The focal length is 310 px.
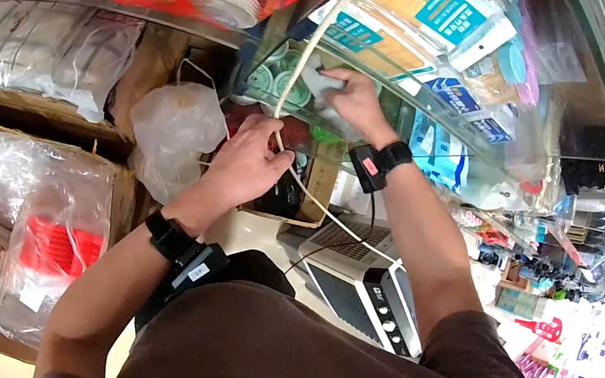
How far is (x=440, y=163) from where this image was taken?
62.2 centimetres

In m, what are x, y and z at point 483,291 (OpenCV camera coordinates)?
(0.996, 0.519, 1.416)

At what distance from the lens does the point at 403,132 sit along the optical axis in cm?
66.0

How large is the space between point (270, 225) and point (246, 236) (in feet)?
0.43

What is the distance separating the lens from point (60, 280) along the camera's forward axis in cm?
38.9

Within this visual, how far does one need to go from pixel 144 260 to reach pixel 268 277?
0.56 meters

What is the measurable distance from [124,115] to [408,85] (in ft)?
1.43

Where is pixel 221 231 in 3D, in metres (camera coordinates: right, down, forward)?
(-0.414, 0.211, 1.544)

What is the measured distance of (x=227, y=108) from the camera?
891 millimetres

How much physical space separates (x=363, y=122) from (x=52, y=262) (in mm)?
558

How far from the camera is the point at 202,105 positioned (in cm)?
55.7

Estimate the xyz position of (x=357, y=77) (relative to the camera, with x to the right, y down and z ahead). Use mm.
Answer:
(88, -181, 472)

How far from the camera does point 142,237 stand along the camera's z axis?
297mm

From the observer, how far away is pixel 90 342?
22.7 centimetres

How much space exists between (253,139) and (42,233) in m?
0.40

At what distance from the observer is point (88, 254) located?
42.9cm

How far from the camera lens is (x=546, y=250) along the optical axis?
3.337 ft
